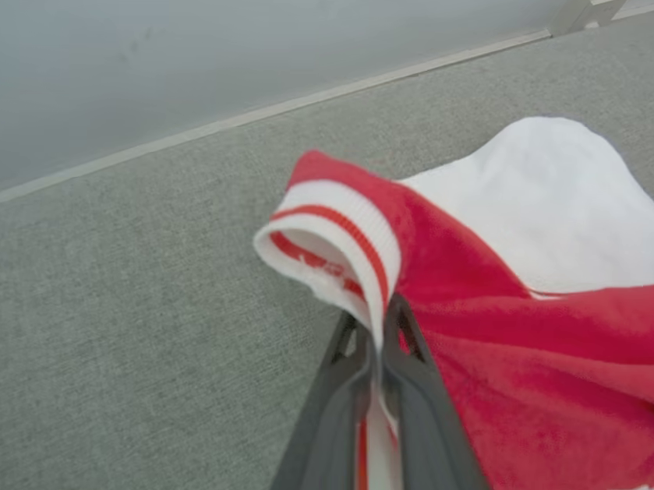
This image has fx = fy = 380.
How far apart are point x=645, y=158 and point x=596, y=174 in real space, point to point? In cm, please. Around 5.0 cm
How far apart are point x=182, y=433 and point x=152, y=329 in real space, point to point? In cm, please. Around 3.9 cm
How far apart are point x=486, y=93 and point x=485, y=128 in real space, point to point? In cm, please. Around 2.3 cm
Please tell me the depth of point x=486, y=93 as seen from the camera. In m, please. Around 0.201 m
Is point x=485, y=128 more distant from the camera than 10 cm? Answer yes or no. Yes
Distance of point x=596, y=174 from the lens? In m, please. Around 0.172 m
